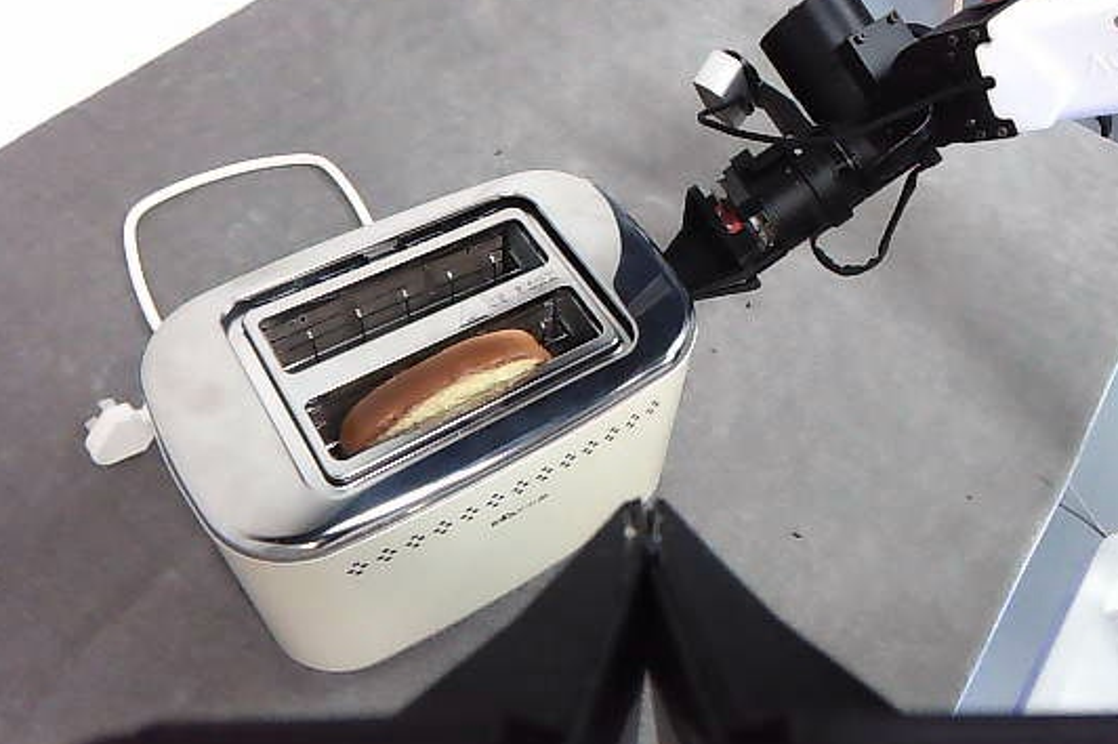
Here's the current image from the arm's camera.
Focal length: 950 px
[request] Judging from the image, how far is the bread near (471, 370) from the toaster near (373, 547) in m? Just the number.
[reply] 0.087
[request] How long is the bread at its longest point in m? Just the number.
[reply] 0.098
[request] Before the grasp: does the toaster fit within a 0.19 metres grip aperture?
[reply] No
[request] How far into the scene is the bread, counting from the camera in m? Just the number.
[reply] 0.432
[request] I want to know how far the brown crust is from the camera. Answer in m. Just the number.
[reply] 0.421
